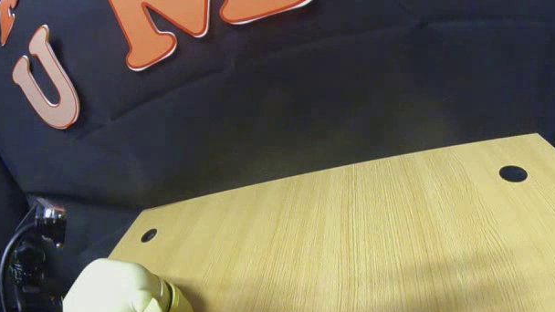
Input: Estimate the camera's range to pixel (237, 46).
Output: 0.47m.
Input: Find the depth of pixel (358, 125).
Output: Its depth is about 0.54m.
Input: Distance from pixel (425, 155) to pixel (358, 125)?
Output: roughly 0.17m
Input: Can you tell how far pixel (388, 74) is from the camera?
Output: Close to 0.47m.
